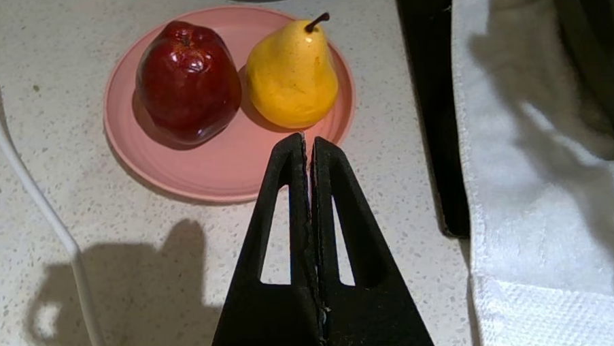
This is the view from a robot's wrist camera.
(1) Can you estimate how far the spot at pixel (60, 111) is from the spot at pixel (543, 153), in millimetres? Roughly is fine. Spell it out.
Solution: four hundred two millimetres
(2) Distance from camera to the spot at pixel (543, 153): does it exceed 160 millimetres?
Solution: yes
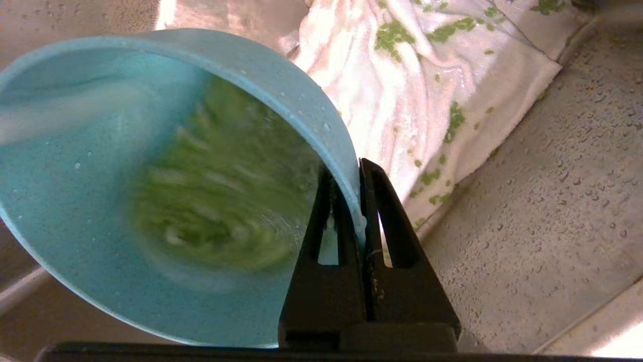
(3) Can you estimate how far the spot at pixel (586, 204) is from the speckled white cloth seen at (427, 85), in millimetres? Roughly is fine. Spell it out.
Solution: one hundred seventy-three millimetres
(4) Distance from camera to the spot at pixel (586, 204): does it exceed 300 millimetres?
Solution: no
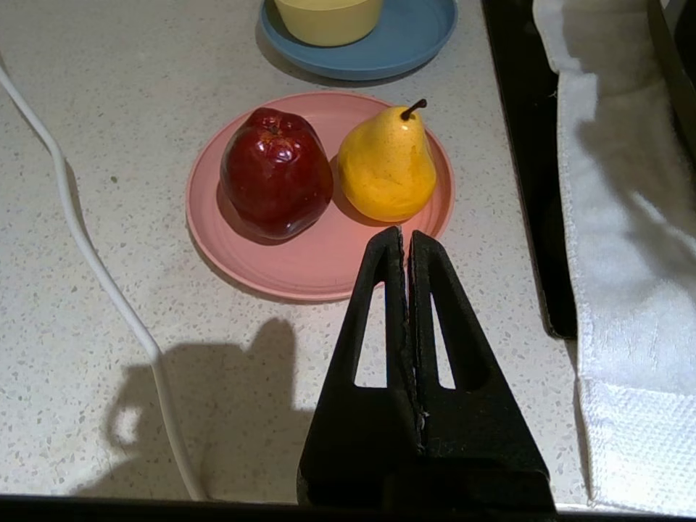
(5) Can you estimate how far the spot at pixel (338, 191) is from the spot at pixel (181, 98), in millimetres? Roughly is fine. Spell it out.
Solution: one hundred ninety-four millimetres
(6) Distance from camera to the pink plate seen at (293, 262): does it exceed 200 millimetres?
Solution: yes
